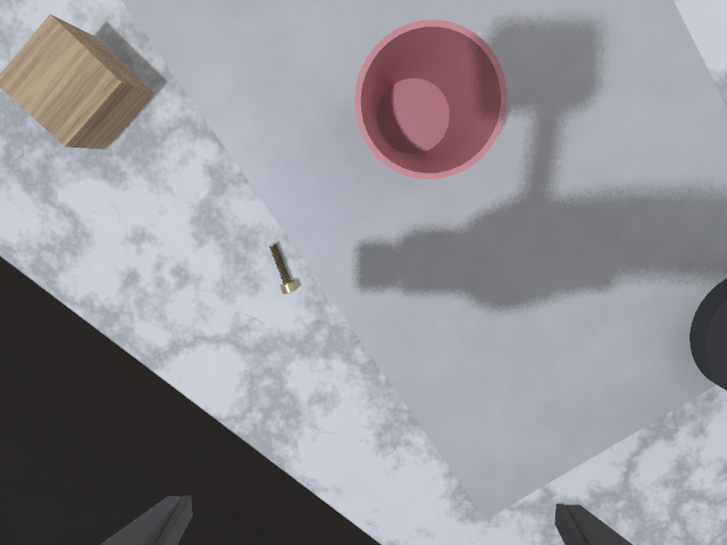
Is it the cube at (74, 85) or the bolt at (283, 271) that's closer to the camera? the cube
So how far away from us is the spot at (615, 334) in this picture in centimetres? 36.4 cm
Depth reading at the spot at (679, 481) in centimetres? 39.1 cm
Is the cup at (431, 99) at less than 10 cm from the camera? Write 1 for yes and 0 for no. 0
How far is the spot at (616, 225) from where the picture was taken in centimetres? 34.9 cm
